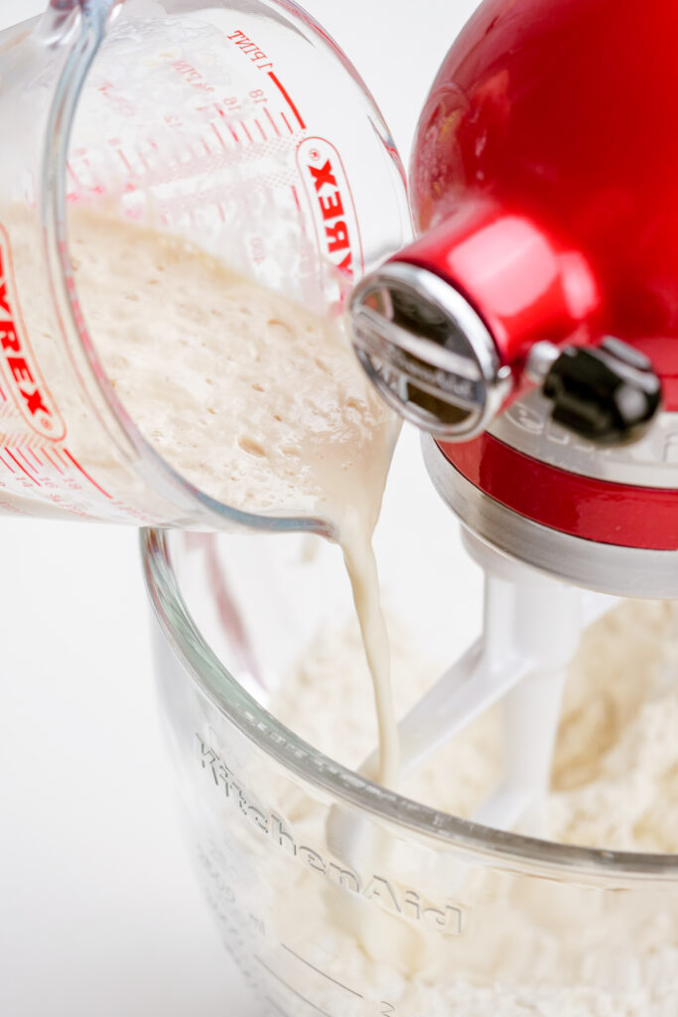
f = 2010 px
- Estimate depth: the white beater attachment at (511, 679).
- 531 mm
